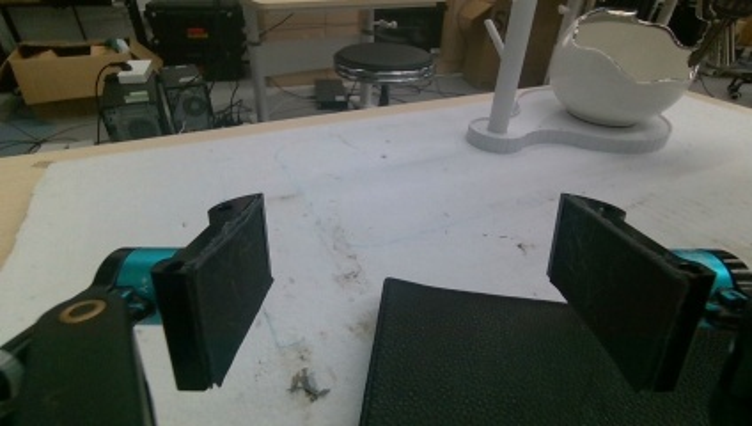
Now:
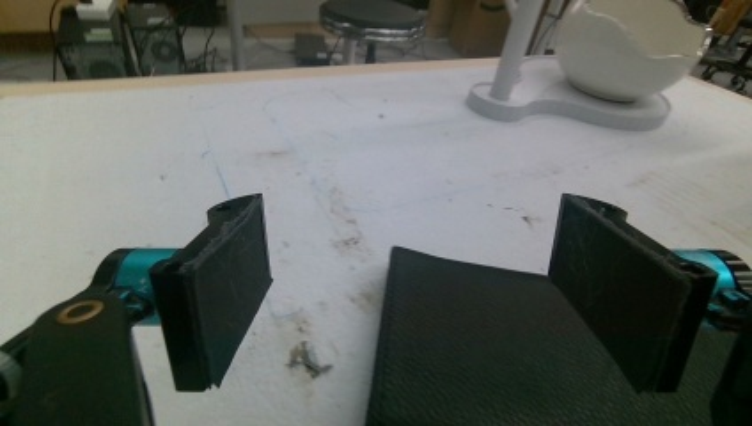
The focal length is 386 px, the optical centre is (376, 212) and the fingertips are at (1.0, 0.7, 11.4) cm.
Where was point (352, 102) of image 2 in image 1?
[357, 145]
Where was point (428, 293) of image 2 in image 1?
[417, 320]
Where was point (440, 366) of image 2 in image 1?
[424, 387]
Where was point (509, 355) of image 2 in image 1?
[493, 375]
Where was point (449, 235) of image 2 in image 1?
[444, 265]
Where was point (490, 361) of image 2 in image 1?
[473, 381]
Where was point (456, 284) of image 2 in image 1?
[445, 311]
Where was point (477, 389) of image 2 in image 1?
[459, 407]
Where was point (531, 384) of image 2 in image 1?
[511, 402]
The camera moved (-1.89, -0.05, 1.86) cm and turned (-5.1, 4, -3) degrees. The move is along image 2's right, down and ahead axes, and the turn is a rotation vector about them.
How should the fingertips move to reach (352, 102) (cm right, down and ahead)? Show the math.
In image 1: (357, 145)
Lens distortion: small
Corrected for the turn = (357, 145) rotated by (5.1, -4, 3) degrees = (334, 107)
Disparity in x = 334 − 352 = -18 px
Pixels from centre = 334 − 376 = -42 px
Depth = (focal length × move right − pixels from centre × move ahead) / disparity = (386 × (-1.89) − (-42) × 1.86) / (-18) = (-729.54 − (-78.12)) / (-18) = -651.42 / (-18) = 36.2 cm
Right of the camera = (x − centre x) × depth / focal length = (352 − 376) × 36.2 / 386 = -2.3 cm
Down from the camera = (y − centre y) × depth / focal length = (102 − 212) × 36.2 / 386 = -10.3 cm
Offset = (right, down, depth) − fingertips = (-2.3, -10.3, 36.2) − (1.0, 0.7, 11.4) = (-3.3, -11.0, 24.8) cm
Between the fingers? no
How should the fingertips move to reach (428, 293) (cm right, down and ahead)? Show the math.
In image 1: (417, 320)
Lens distortion: small
Corrected for the turn = (417, 320) rotated by (5.1, -4, 3) degrees = (385, 285)
Disparity in x = 385 − 428 = -43 px
Pixels from centre = 385 − 376 = 9 px
Depth = (focal length × move right − pixels from centre × move ahead) / disparity = (386 × (-1.89) − 9 × 1.86) / (-43) = (-729.54 − 16.74) / (-43) = -746.28 / (-43) = 17.4 cm
Right of the camera = (x − centre x) × depth / focal length = (428 − 376) × 17.4 / 386 = 2.3 cm
Down from the camera = (y − centre y) × depth / focal length = (293 − 212) × 17.4 / 386 = 3.7 cm
Offset = (right, down, depth) − fingertips = (2.3, 3.7, 17.4) − (1.0, 0.7, 11.4) = (1.3, 3.0, 6.0) cm
Between the fingers? no
